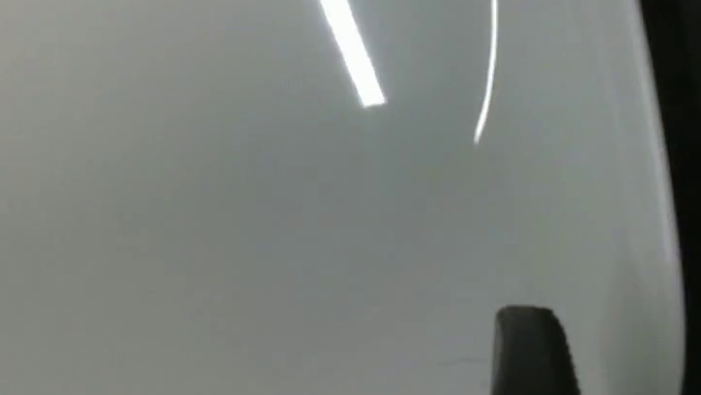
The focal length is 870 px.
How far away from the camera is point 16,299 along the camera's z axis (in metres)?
0.208

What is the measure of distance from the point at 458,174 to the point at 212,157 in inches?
2.10

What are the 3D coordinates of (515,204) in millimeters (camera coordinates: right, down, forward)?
(32, 1, 170)

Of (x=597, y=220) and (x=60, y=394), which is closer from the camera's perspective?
(x=597, y=220)

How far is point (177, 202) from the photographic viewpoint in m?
0.192

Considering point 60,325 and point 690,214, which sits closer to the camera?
point 690,214

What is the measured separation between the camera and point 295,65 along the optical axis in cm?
17.9

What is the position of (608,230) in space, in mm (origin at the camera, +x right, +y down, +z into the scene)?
(49, 6, 166)

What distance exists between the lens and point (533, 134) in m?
0.167

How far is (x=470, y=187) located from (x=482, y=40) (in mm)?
29

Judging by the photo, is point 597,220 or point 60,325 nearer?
point 597,220

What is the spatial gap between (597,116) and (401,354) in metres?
0.062

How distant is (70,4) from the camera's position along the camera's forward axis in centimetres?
19.3

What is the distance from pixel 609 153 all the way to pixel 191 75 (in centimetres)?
8.8

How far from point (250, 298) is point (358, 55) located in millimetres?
57

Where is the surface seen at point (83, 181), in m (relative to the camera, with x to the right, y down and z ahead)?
(-0.059, -0.004, 0.198)

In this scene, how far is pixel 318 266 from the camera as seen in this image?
18.4 centimetres

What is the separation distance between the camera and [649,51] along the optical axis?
0.161 m

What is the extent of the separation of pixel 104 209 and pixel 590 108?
0.107 m

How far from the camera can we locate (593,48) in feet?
0.529

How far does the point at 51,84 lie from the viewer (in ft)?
0.646
